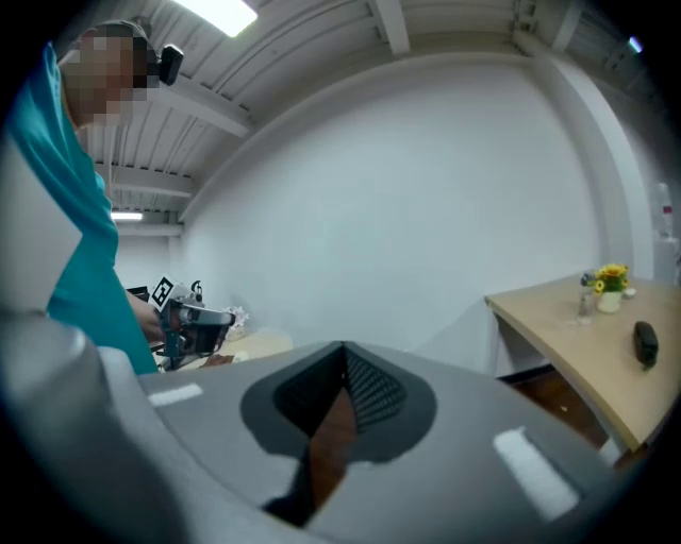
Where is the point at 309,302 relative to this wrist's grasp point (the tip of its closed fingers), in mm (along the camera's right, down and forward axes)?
(-256, 222, 1138)

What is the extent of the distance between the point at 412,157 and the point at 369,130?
380 millimetres

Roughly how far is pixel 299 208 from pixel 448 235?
1.063m

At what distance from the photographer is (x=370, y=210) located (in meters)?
0.987

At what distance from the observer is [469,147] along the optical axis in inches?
26.63

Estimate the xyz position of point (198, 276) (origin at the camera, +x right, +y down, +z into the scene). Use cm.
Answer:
(-245.2, 15.4, 220.1)

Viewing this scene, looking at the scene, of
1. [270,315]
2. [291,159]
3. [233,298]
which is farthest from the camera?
[233,298]

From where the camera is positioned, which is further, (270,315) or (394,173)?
(270,315)

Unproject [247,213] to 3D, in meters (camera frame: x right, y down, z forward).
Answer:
(-0.988, -0.572, 1.486)

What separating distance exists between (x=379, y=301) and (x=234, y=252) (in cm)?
164.1

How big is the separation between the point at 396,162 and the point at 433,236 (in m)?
0.523

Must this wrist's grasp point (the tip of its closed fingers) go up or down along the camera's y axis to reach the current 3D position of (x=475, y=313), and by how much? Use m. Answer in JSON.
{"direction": "down", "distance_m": 0.221}

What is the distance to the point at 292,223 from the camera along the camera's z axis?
125.1 cm

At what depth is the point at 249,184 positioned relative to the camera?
144.2 centimetres

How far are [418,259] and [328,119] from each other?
128.9 cm

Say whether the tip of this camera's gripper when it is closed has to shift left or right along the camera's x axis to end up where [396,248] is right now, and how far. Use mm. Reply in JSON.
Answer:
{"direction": "right", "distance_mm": 337}

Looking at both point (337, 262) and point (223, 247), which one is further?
point (223, 247)

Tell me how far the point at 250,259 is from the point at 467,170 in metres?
1.917

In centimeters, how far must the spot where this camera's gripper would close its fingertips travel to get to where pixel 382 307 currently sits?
96.5

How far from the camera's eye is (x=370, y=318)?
1.046m

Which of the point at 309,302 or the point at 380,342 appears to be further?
the point at 309,302

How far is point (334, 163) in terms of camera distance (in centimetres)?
104.9

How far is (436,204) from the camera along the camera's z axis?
81.9cm

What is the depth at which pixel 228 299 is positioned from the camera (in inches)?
70.27

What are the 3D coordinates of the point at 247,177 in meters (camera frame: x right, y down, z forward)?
(-1.023, -0.972, 1.454)

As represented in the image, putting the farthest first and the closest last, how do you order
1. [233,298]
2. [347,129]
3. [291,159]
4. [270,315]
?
[233,298] > [270,315] > [291,159] > [347,129]

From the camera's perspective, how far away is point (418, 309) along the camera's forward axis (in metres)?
0.916
